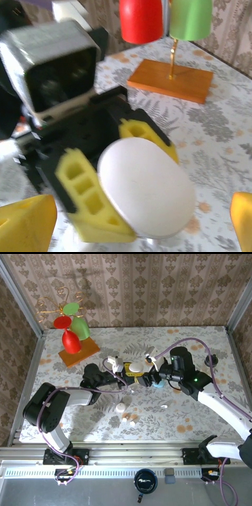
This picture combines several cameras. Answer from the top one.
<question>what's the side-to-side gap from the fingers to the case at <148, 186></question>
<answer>0.3 cm to the right.</answer>
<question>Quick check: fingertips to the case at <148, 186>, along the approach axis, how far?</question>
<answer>1.4 cm.</answer>
